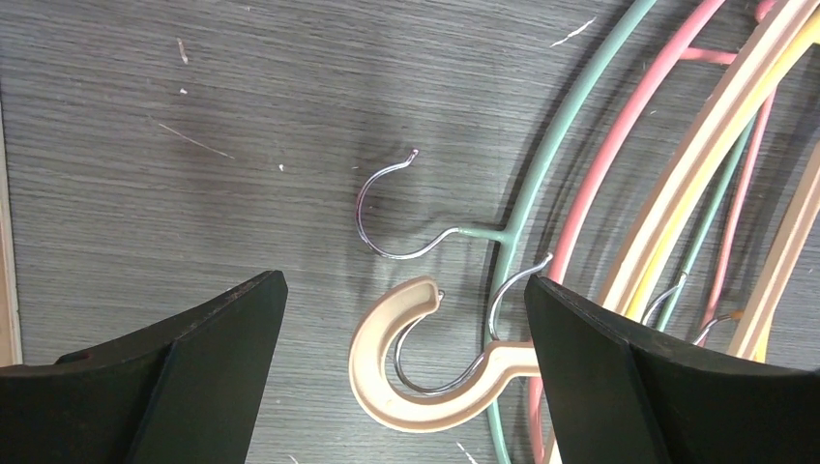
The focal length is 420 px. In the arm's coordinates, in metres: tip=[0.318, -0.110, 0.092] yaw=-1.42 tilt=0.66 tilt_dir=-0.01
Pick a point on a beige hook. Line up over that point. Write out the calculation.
Beige hook: at (408, 413)
Going straight down, the gripper lands at: (386, 237)
Error right in the picture ≈ 0.004 m
Error up in the picture ≈ -0.070 m
Picture right, in the arm's axes = (cos(yaw), sin(yaw)) = (cos(-1.42), sin(-1.42)) = (0.150, -0.989)
Picture up, in the arm's axes = (-sin(yaw), cos(yaw)) = (0.989, 0.150)
Move = error right · picture right + error up · picture up = 0.004 · (0.150, -0.989) + (-0.070) · (0.989, 0.150) = (-0.069, -0.014) m
New position = tip + move = (0.318, -0.110) + (-0.069, -0.014) = (0.249, -0.124) m
Length of the move = √((-0.069)² + (-0.014)²) = 0.070 m
Lined up before the move (within 0.02 m)? 0.070 ≥ 0.02, so no
